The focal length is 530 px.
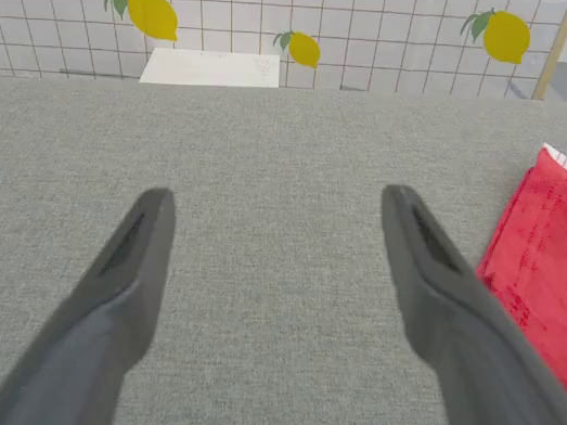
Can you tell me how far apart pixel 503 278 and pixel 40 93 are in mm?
328

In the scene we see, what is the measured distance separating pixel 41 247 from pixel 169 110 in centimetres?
14.6

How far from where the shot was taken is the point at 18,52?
869 millimetres

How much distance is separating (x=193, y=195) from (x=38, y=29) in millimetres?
724

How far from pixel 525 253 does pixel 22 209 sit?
0.840 feet

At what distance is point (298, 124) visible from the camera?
0.356 metres

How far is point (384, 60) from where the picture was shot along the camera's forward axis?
88.3cm

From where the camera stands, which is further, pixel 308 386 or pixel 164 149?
pixel 164 149

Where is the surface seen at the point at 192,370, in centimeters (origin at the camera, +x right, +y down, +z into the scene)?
(-3.7, 6.2, 21.4)

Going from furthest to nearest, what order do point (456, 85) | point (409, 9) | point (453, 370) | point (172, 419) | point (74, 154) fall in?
point (456, 85) > point (409, 9) > point (74, 154) > point (172, 419) > point (453, 370)

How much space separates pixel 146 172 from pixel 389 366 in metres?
0.169

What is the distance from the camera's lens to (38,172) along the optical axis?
297mm

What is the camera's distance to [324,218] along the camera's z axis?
0.282 metres

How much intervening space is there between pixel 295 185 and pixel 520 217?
0.120 meters

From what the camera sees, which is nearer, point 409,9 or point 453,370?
point 453,370

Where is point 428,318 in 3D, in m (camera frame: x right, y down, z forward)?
(0.022, 0.016, 0.084)

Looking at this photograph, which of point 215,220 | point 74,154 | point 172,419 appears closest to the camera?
point 172,419

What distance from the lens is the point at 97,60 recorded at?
881 mm

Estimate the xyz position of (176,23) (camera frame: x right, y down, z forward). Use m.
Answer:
(-0.177, -0.313, 0.837)

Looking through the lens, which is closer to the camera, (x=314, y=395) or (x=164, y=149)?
(x=314, y=395)

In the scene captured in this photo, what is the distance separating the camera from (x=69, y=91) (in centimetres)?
38.0

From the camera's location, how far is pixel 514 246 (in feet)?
0.868

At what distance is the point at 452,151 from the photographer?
33.8 centimetres
